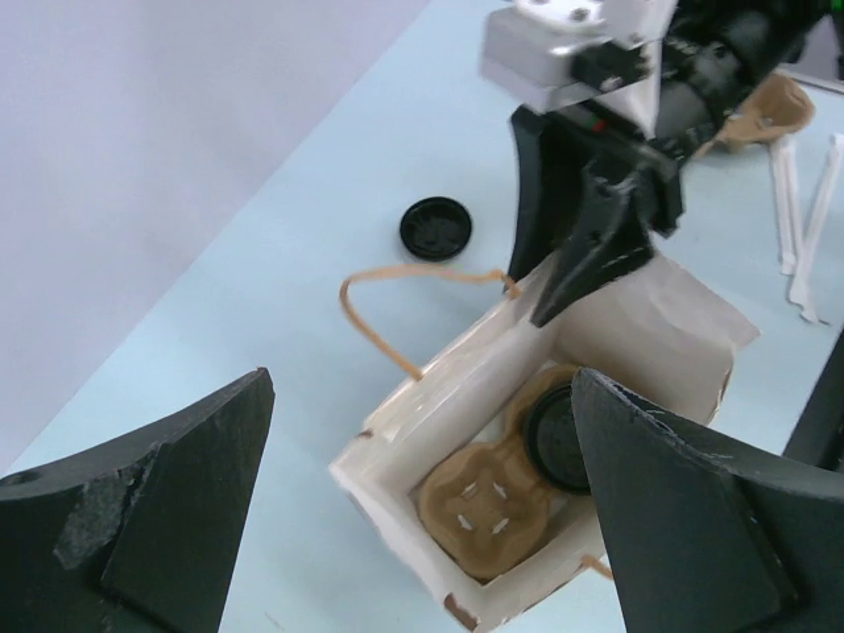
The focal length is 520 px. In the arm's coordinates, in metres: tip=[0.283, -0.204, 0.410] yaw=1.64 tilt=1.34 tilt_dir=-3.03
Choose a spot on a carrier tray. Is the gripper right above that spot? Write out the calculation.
Carrier tray: pixel (482, 507)
Spot straight below the gripper: (500, 512)
Gap right in the picture ≈ -0.018 m
Gap up in the picture ≈ 0.004 m
Picture right, in the arm's axes = (cos(yaw), sin(yaw)) = (cos(1.64), sin(1.64)) = (-0.069, 0.998)
Picture up, in the arm's axes = (-sin(yaw), cos(yaw)) = (-0.998, -0.069)
Move = gap right · picture right + gap up · picture up = -0.018 · (-0.069, 0.998) + 0.004 · (-0.998, -0.069) = (-0.003, -0.018) m
New position = tip + move = (0.283, -0.204) + (-0.003, -0.018) = (0.280, -0.222) m
Length of the move = √((-0.003)² + (-0.018)²) = 0.018 m
Lined up (within 0.02 m)? 0.018 < 0.02, so yes
